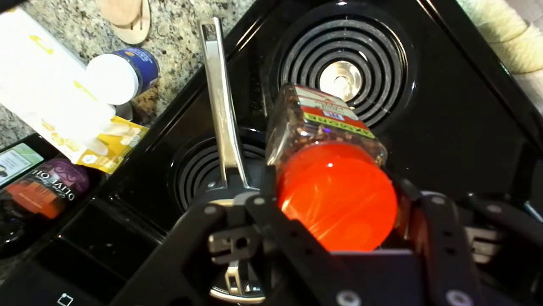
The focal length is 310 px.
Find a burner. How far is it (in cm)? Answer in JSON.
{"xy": [344, 60], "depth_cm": 38.6}
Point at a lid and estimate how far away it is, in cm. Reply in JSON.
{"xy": [110, 73], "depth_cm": 39.6}
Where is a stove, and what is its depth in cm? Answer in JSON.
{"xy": [398, 55], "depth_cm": 38.1}
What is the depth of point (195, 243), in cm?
9.7
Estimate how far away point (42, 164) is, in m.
0.50
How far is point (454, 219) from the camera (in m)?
0.11
